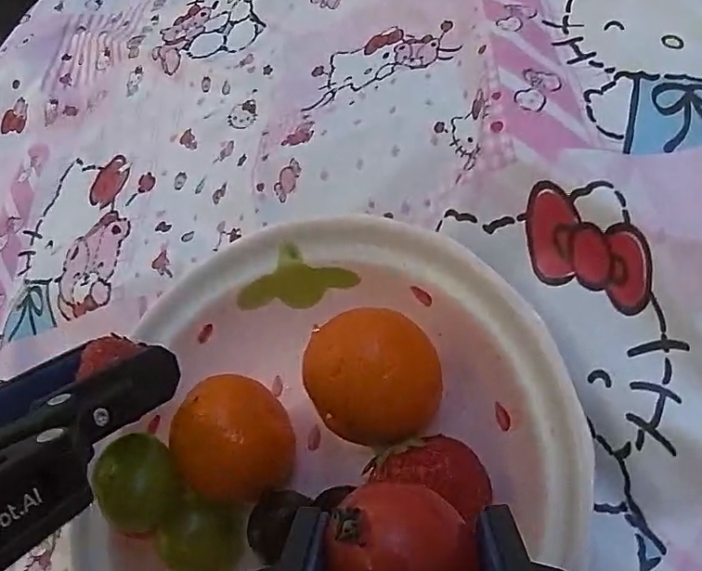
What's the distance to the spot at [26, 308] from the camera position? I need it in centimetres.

28.3 cm.

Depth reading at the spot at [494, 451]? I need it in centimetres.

16.0 cm.

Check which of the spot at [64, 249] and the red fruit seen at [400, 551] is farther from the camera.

The spot at [64, 249].

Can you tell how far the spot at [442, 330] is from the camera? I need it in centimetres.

18.2 cm.

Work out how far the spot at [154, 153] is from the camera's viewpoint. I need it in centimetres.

30.7 cm.

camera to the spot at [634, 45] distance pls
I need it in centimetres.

18.9 cm.

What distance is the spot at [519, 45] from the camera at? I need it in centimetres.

21.1 cm.

